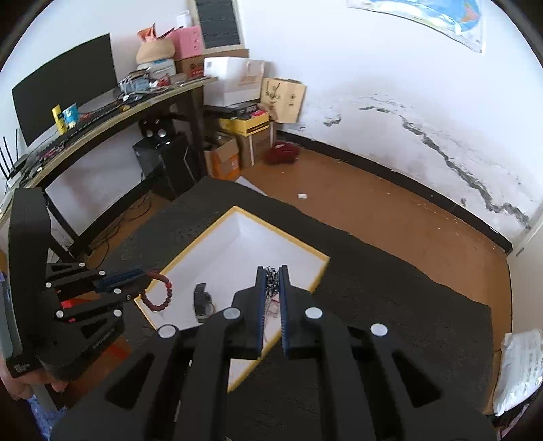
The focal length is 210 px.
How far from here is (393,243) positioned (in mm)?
1073

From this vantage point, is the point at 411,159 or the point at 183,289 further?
the point at 411,159

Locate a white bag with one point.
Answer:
(519, 366)

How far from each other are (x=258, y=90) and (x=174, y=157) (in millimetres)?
841

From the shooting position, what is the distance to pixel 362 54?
92.8 centimetres

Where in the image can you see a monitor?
(64, 85)

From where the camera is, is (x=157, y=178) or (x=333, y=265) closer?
(x=333, y=265)

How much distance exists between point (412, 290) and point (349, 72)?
136.3cm

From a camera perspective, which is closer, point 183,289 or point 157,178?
point 183,289

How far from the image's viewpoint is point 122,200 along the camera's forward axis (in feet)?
3.87

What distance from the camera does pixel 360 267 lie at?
19.01 inches

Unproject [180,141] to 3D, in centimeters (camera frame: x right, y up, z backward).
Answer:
(-51.7, 44.9, -101.7)

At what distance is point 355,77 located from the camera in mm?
1077

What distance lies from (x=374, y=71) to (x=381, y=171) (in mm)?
766

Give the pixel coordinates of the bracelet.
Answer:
(160, 293)

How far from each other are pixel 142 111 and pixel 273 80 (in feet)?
3.41

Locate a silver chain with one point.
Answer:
(272, 282)

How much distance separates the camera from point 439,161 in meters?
1.08

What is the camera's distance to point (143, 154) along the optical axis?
1.04m

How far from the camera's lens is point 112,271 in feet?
1.51

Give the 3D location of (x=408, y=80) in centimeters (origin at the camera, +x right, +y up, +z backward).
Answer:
(85.7, 90.0, -87.5)
